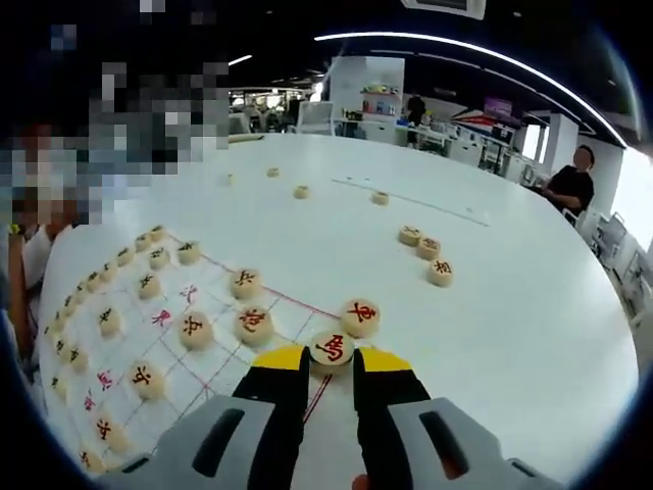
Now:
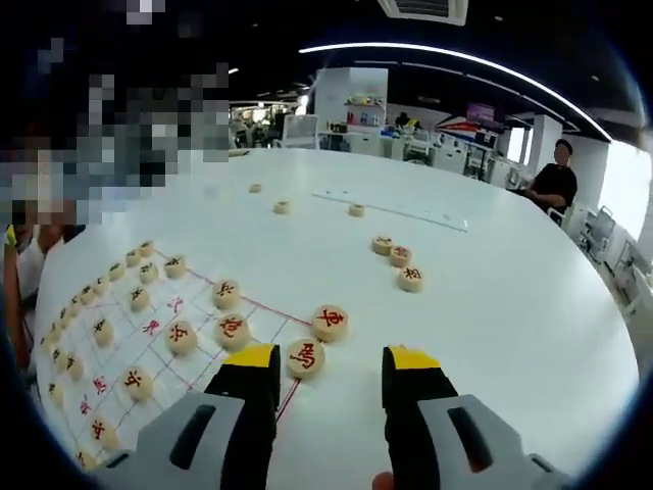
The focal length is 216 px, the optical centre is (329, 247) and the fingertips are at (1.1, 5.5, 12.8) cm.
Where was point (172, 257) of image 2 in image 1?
[186, 242]
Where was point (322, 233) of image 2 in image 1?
[347, 220]
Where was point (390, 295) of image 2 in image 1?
[419, 289]
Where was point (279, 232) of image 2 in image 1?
[300, 217]
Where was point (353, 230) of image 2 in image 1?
[377, 218]
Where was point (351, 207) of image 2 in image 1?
[375, 195]
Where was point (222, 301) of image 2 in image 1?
[241, 291]
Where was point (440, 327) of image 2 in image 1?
[468, 323]
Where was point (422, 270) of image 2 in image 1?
[451, 264]
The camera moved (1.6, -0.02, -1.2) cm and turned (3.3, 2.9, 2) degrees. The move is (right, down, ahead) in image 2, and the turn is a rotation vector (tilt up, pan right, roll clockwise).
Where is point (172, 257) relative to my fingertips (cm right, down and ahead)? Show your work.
Same point in image 1: (186, 242)
Lens distortion: too large to triangulate
Depth ≈ 20.5 cm
Right of the camera ≈ -18.5 cm
Down from the camera ≈ 1.2 cm
From the fingertips = (right, down, depth) − fingertips = (-18.5, 1.2, 20.5) − (1.1, 5.5, 12.8) = (-19.6, -4.3, 7.7) cm
Between the fingers? no
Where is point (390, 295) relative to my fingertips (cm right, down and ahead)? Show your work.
Same point in image 1: (419, 289)
Lens distortion: too large to triangulate
Depth ≈ 19.2 cm
Right of the camera ≈ 5.6 cm
Down from the camera ≈ 4.4 cm
From the fingertips = (right, down, depth) − fingertips = (5.6, 4.4, 19.2) − (1.1, 5.5, 12.8) = (4.5, -1.1, 6.4) cm
Between the fingers? no
